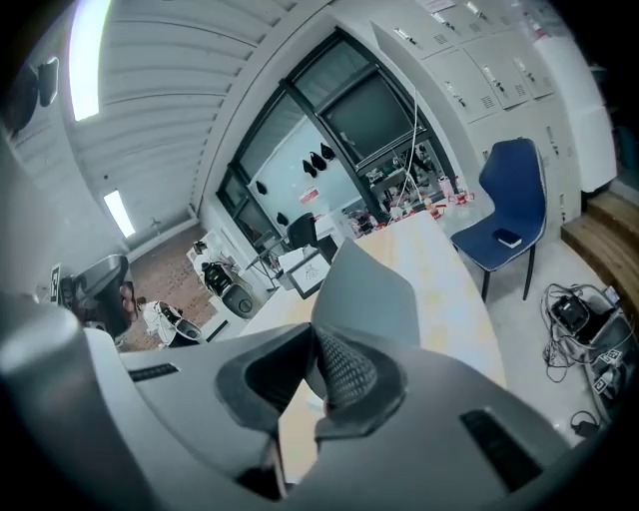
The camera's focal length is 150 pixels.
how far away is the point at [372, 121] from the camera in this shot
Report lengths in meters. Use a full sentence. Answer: The point at [372, 121] sits 1.321 meters from the camera.
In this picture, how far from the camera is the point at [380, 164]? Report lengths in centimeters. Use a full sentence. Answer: The point at [380, 164] lies at roughly 142.3 centimeters from the camera.
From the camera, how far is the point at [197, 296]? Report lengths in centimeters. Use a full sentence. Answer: From the lens, the point at [197, 296] is about 302.3 centimeters away.
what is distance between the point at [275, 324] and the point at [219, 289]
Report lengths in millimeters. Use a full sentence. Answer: The point at [219, 289] lies at a distance from the point at [275, 324] of about 1524 millimeters.
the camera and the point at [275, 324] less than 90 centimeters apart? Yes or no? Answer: yes
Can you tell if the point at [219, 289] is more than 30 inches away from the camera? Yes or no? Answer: yes
